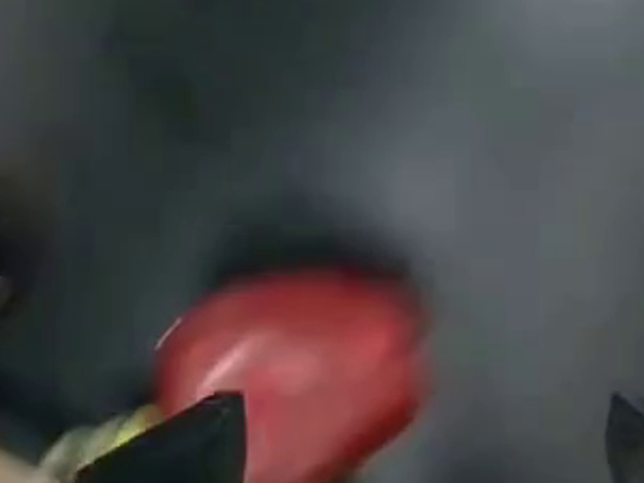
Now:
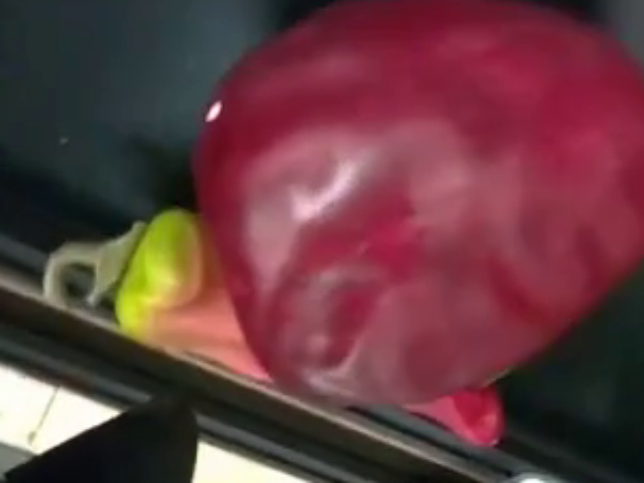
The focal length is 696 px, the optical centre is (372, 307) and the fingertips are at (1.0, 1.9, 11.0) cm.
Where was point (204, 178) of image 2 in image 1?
[162, 378]
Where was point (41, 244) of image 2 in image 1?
[47, 440]
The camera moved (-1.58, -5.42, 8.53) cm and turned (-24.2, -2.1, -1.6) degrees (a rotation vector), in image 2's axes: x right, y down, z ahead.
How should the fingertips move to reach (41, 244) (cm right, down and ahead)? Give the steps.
Same point in image 1: (47, 440)
Lens distortion: small
Corrected for the turn = (47, 440) rotated by (24.2, 2.1, 1.6) degrees = (75, 133)
Parallax in y = 133 − 244 = -111 px
Pixels from centre = 133 − 307 = -174 px
Depth = (focal length × move down − pixels from centre × move ahead) ÷ parallax = (696 × (-5.42) − (-174) × 8.53) ÷ (-111) = (-3772.32 − (-1484.22)) ÷ (-111) = -2288.1 ÷ (-111) = 20.6 cm
Right of the camera = (x − centre x) × depth ÷ focal length = (41 − 372) × 20.6 ÷ 696 = -9.8 cm
Down from the camera = (y − centre y) × depth ÷ focal length = (244 − 307) × 20.6 ÷ 696 = -1.9 cm
Offset = (right, down, depth) − fingertips = (-9.8, -1.9, 20.6) − (1.0, 1.9, 11.0) = (-10.8, -3.8, 9.6) cm
If I closed now, would that point be between the fingertips? no
